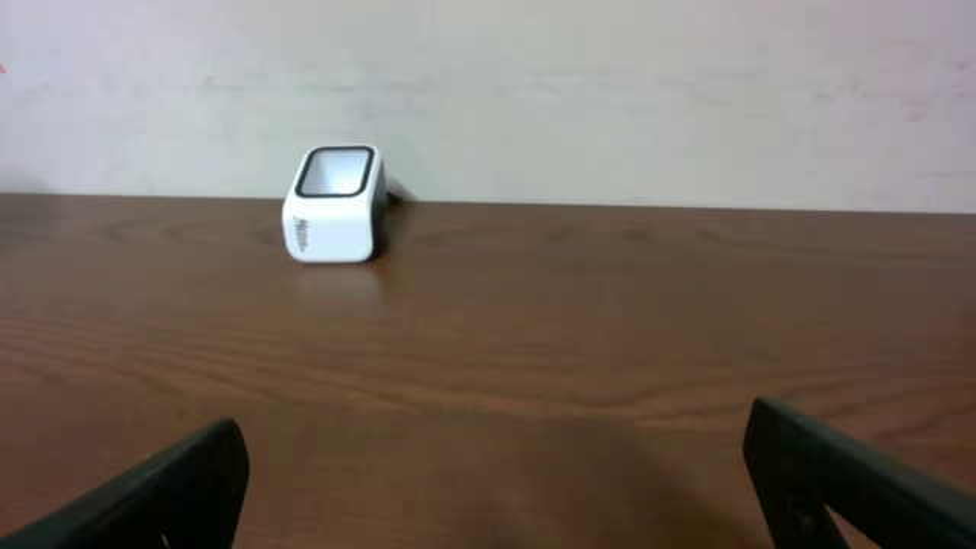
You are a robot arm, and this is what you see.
forward reach from fingertips to the small white box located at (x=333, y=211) (cm):
37.5
the small white box left or right of hand:
left
